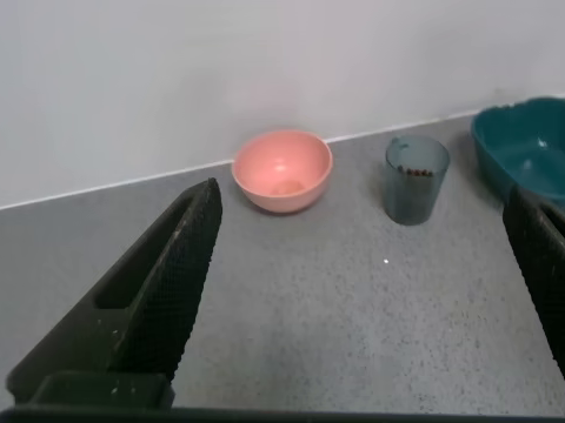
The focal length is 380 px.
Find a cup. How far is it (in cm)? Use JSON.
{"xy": [416, 178], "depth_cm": 48.0}
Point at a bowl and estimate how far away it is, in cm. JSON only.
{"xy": [283, 168], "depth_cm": 62.7}
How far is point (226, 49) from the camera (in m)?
0.552
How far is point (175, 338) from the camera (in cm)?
8.7
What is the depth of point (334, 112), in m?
0.668
